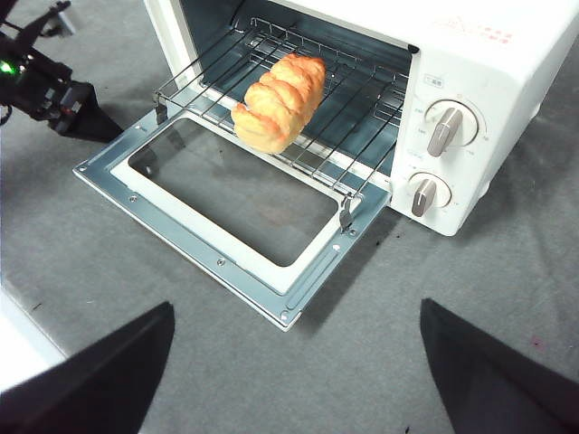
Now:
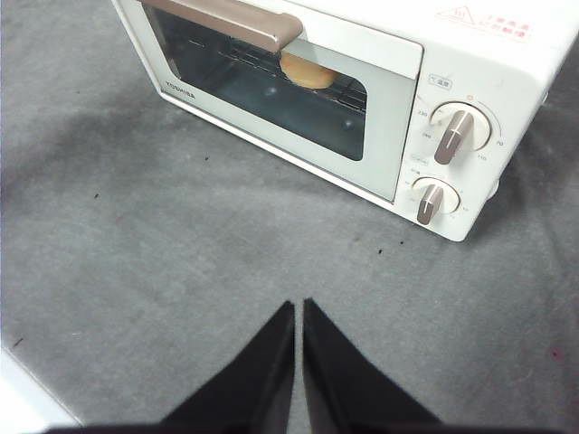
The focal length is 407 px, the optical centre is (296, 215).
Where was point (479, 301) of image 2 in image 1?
[467, 293]
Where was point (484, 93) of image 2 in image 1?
[472, 92]
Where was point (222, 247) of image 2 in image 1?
[230, 232]
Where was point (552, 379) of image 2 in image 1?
hidden
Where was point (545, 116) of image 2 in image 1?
[539, 129]
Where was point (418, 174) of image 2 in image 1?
[414, 170]
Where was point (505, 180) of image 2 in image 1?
[497, 184]
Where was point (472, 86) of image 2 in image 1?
[462, 85]
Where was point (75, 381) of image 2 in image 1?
[88, 343]
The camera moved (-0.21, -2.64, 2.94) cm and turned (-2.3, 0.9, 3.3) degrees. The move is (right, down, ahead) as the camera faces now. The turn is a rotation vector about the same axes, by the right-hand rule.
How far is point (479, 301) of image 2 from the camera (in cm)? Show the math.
Match in image 1: (467, 293)
Lens distortion: small
Corrected for the turn = (467, 293) rotated by (2.3, -0.9, -3.3) degrees = (462, 266)
Shift in y = 266 − 301 = -35 px
Pixels from centre = 266 − 215 = 51 px
Depth = (focal length × move down − pixels from centre × move ahead) ÷ shift = (407 × (-2.64) − 51 × 2.94) ÷ (-35) = (-1074.48 − 149.94) ÷ (-35) = -1224.42 ÷ (-35) = 35.0 cm
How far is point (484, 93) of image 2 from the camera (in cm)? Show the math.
Match in image 1: (472, 92)
Lens distortion: small
Corrected for the turn = (472, 92) rotated by (2.3, -0.9, -3.3) degrees = (459, 65)
Shift in y = 65 − 93 = -28 px
Pixels from centre = 65 − 215 = -150 px
Depth = (focal length × move down − pixels from centre × move ahead) ÷ shift = (407 × (-2.64) − (-150) × 2.94) ÷ (-28) = (-1074.48 − (-441)) ÷ (-28) = -633.48 ÷ (-28) = 22.6 cm
